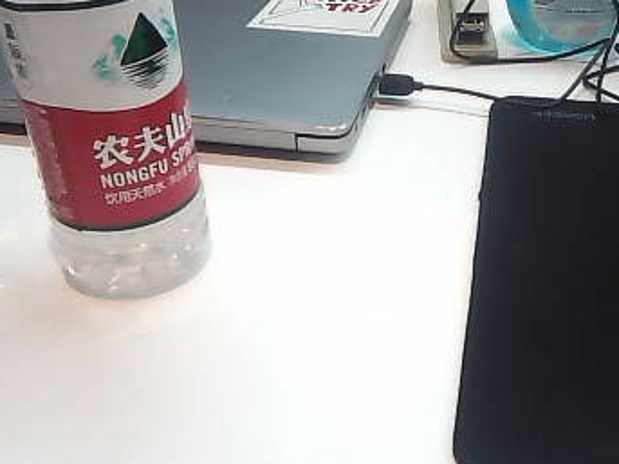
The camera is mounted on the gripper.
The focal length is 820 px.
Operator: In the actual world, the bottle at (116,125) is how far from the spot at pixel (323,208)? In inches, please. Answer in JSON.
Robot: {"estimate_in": 4.9}
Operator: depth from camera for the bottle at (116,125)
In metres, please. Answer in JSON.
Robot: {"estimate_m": 0.304}
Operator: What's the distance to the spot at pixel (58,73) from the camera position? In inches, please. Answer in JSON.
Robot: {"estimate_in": 11.4}
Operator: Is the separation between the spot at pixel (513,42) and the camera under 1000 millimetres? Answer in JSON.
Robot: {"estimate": true}
